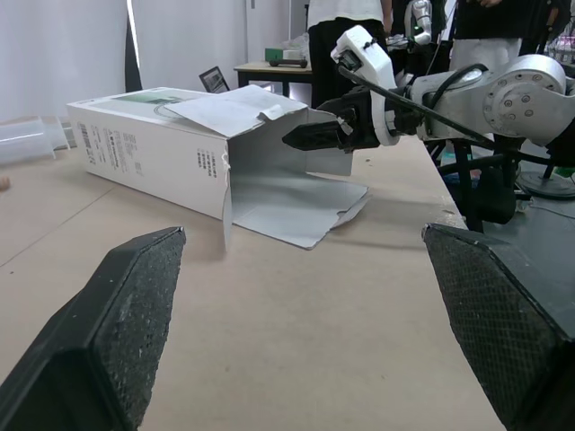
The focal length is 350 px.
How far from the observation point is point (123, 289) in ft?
0.211

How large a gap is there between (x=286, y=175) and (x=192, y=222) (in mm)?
143

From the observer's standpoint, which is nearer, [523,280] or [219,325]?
[523,280]

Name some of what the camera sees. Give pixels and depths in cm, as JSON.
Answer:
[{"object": "box", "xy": [180, 148], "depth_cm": 33.8}]

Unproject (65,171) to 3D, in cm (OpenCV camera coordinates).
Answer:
(-29.3, -5.3, 45.9)

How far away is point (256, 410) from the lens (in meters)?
0.179

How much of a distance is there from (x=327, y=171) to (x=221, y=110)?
15.9cm

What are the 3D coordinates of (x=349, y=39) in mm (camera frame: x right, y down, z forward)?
(57, -161, 328)

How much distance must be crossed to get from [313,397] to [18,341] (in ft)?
0.599

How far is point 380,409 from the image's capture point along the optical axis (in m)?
0.180

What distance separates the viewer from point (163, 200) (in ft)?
1.275

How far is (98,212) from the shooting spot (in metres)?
0.362

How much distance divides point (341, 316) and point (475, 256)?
17.4cm

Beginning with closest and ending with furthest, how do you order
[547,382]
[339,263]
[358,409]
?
[547,382], [358,409], [339,263]

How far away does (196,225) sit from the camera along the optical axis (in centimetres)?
34.2

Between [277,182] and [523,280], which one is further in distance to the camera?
[277,182]

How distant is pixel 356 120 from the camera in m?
0.351

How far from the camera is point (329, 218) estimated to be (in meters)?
0.353
